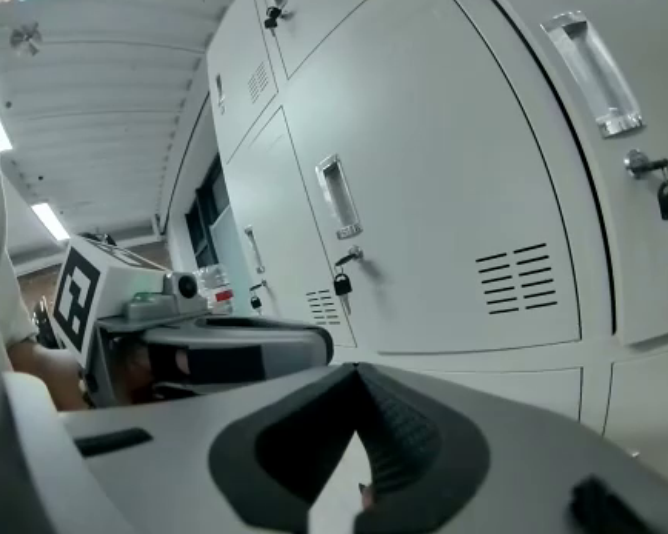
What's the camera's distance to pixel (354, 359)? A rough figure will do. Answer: Pixel (354, 359) sits 14 inches from the camera.
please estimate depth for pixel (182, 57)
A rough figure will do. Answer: The distance from the camera to pixel (182, 57) comes out to 51 inches.
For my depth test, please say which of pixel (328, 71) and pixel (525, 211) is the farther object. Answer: Of pixel (328, 71) and pixel (525, 211), the more distant from the viewpoint is pixel (328, 71).
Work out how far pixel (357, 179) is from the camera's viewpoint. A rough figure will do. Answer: The picture puts pixel (357, 179) at a depth of 11 inches.
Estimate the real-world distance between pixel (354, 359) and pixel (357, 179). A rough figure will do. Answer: A string stretched from pixel (354, 359) to pixel (357, 179) would measure 11 inches.
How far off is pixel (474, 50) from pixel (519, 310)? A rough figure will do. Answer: The distance separating pixel (519, 310) and pixel (474, 50) is roughly 10 inches.
